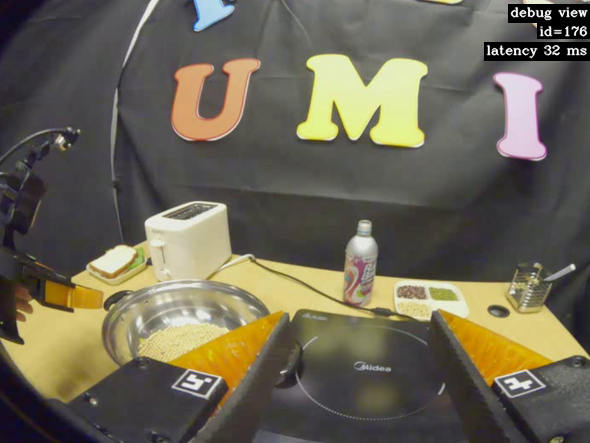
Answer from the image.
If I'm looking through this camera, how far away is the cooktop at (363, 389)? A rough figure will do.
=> 0.26m
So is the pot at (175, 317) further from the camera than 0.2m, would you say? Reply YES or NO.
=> YES
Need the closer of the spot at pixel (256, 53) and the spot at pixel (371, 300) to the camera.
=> the spot at pixel (371, 300)
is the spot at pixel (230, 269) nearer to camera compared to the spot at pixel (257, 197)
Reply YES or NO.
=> YES
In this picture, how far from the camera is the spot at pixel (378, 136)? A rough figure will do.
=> 0.70m
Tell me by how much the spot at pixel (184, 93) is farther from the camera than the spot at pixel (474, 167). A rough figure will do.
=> 0.19m
